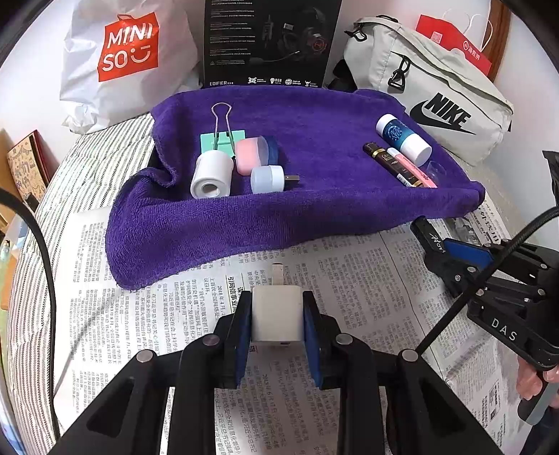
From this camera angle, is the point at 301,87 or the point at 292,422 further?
the point at 301,87

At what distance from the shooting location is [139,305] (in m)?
0.111

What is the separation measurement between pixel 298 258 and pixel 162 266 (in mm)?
89

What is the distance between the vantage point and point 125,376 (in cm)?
4.7

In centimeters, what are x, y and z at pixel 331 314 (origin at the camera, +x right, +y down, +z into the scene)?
(3.2, 5.2, 12.5)

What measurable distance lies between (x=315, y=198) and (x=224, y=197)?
2.12 inches

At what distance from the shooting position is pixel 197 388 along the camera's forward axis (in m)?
0.048

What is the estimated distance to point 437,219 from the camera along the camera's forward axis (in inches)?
7.45

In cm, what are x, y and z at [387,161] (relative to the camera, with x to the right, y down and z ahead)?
(11.6, -7.2, 21.0)

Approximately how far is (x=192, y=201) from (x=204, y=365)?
8.7cm

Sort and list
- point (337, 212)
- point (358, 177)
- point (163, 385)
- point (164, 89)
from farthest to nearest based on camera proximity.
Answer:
point (164, 89) > point (358, 177) > point (337, 212) > point (163, 385)

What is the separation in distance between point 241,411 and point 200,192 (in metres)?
0.140

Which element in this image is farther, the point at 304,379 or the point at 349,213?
the point at 349,213

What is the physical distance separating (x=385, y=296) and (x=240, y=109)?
25.6 cm

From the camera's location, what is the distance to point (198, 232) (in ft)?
0.404

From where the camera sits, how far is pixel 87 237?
0.425 feet

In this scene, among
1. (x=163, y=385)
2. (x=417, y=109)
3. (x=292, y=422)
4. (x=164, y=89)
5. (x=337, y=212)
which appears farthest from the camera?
(x=417, y=109)

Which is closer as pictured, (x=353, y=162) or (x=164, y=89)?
(x=353, y=162)

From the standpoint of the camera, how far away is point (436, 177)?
22.2 centimetres

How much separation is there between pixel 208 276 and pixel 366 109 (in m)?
0.314

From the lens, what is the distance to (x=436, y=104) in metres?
0.260

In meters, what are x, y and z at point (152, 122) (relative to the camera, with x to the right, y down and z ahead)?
(-0.175, -0.150, 0.245)

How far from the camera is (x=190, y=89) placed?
11.34 inches
